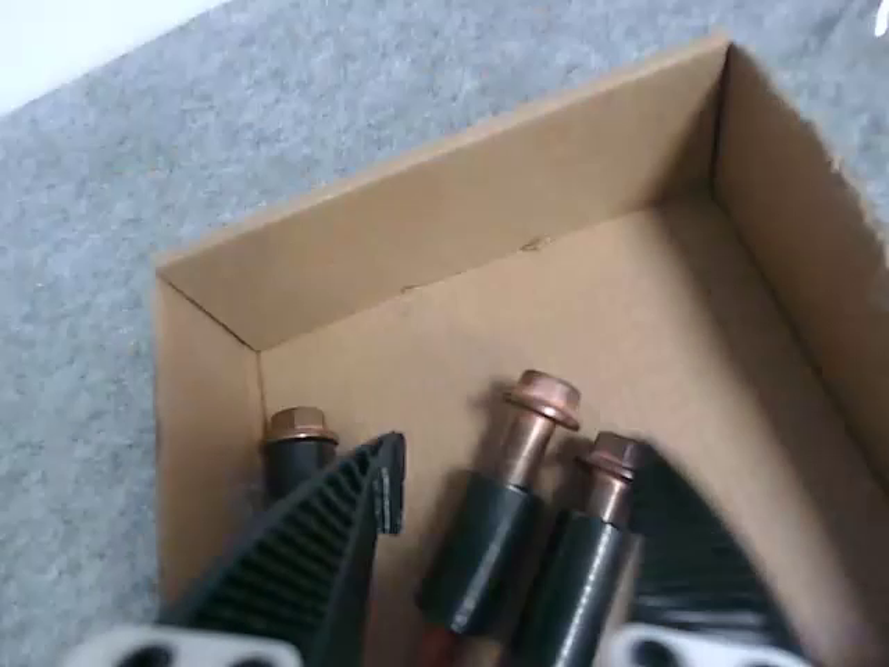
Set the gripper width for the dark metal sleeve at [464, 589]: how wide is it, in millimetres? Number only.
17
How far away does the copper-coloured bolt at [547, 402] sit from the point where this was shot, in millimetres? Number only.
148
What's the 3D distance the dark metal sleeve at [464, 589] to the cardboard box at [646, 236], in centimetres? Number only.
10.7
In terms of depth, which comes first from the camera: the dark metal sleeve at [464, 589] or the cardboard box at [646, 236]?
dark metal sleeve
